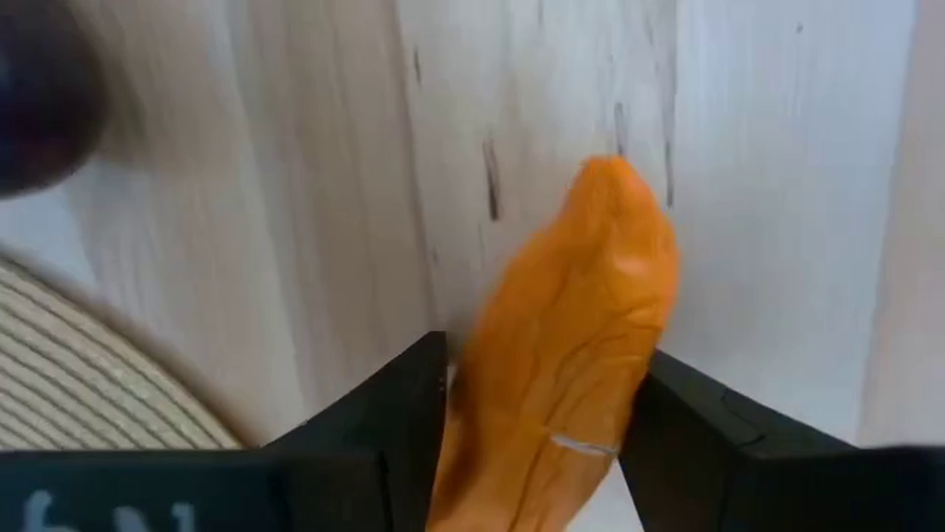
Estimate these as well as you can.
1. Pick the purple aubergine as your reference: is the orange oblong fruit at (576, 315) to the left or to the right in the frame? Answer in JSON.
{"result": "right"}
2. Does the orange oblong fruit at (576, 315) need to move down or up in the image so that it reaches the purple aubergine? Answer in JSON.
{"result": "up"}
